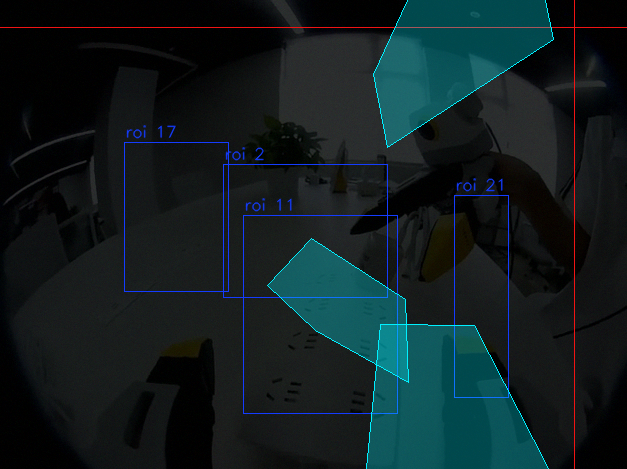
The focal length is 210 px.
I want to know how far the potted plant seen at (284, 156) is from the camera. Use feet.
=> ~2.4 feet
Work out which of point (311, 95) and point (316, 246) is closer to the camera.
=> point (316, 246)
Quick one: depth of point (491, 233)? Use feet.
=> ~6.6 feet
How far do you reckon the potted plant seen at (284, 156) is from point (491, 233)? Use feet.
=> ~8.7 feet
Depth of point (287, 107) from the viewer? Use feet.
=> ~6.6 feet
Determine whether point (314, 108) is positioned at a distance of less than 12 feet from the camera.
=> yep
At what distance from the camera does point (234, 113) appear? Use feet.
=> ~6.7 feet
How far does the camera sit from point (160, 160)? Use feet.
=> ~7.2 feet
